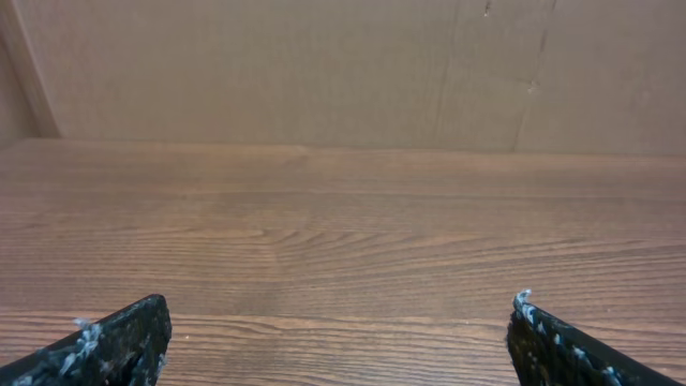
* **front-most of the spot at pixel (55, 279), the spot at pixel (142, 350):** The spot at pixel (142, 350)
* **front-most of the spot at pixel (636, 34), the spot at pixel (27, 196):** The spot at pixel (27, 196)
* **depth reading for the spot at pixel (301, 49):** 21.7 in
